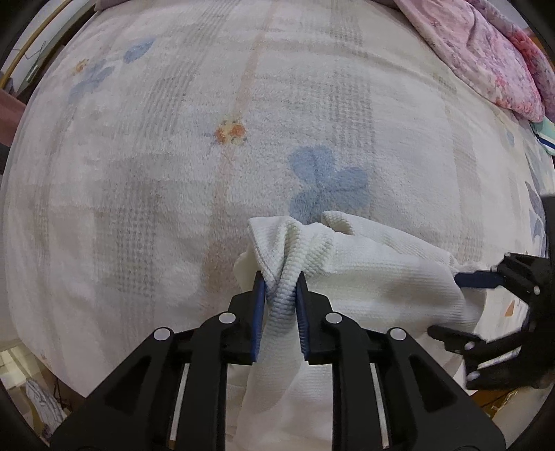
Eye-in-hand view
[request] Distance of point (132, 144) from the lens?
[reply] 17.4 cm
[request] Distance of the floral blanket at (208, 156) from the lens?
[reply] 18.0 cm
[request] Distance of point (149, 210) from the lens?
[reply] 17.1 cm
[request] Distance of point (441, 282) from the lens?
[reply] 13.5 cm
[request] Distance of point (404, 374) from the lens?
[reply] 4.5 cm
